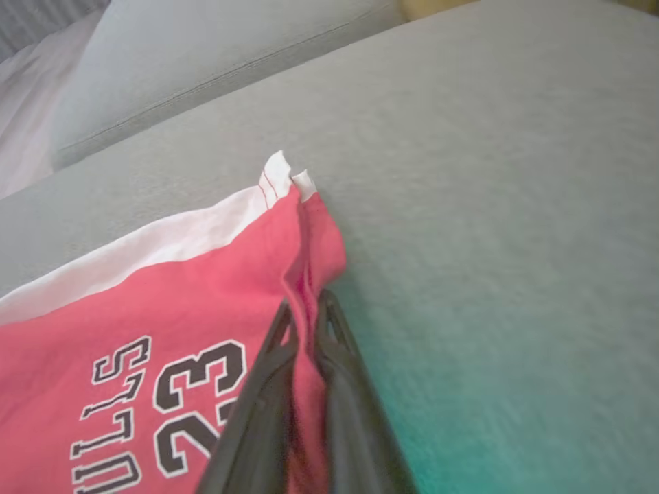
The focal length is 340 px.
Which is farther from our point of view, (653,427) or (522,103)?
(522,103)

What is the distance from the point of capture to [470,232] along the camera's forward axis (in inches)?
6.08

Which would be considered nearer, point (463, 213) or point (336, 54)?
point (463, 213)

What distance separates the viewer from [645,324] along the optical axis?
0.120 m

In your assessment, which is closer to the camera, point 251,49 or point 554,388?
point 554,388

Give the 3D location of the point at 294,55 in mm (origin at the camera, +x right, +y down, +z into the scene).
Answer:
(-45, -239, 439)

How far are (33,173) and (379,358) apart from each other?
1.615m

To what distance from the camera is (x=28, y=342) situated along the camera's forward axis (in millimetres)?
130

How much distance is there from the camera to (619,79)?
0.663ft

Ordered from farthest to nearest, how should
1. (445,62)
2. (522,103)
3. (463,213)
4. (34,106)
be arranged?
(34,106)
(445,62)
(522,103)
(463,213)

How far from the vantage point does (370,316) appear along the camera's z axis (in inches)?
5.48

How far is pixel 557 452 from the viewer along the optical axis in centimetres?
10.3

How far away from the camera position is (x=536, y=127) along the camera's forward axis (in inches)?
7.39

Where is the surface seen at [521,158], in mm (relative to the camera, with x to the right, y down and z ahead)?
(94, -43, 176)

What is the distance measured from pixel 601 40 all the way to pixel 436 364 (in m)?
0.251

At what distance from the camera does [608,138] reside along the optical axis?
174 mm

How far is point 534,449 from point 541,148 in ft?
0.459

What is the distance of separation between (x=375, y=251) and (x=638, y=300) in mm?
98

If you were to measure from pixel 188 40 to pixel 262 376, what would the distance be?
0.541 metres

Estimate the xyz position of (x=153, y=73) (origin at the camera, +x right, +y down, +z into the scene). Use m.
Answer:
(-0.238, -0.235, 0.456)

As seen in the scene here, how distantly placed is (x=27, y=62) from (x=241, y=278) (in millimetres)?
3506

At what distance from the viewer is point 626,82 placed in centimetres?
19.9

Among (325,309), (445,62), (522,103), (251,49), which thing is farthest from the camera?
(251,49)
